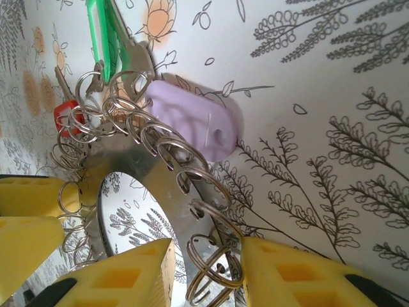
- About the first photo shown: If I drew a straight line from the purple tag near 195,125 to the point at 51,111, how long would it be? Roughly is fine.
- Roughly 158 mm
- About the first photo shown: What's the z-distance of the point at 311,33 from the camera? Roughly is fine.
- Roughly 64 mm
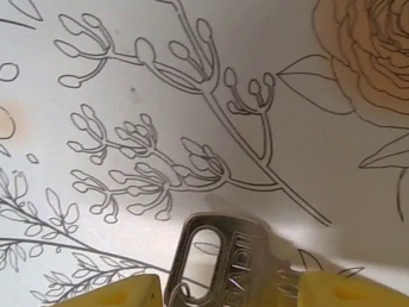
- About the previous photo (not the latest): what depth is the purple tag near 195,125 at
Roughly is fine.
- Roughly 96 mm
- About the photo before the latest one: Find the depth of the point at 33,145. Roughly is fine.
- Roughly 248 mm
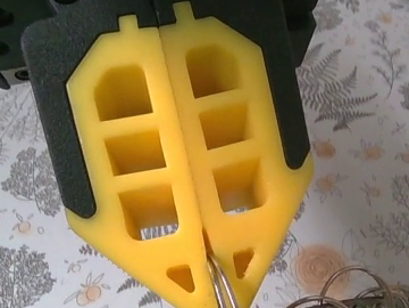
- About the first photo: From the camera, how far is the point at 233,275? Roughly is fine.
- Roughly 98 mm
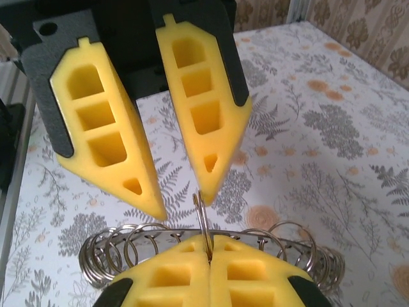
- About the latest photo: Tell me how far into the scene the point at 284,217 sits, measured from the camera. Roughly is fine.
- Roughly 322 mm
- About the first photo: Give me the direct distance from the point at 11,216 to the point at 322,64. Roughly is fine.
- Roughly 214 mm
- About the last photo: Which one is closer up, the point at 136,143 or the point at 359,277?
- The point at 136,143
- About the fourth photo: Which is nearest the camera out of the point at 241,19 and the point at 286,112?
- The point at 286,112
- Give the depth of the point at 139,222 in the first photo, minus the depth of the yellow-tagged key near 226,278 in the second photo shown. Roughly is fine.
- 28 mm
